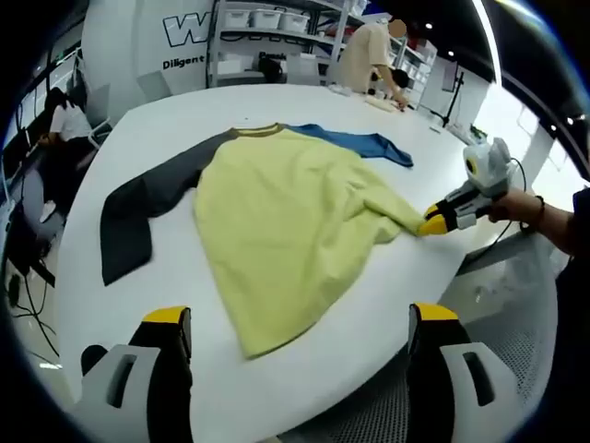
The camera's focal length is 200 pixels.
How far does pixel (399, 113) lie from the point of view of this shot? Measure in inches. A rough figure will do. Roughly 41 in
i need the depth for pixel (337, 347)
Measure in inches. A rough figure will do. Roughly 6 in
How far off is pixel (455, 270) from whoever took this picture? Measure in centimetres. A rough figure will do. Roughly 24 cm
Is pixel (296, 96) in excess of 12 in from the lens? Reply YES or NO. YES
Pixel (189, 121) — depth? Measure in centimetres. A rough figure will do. Roughly 45 cm
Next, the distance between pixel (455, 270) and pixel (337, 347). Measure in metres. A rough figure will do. Roughly 0.24 m
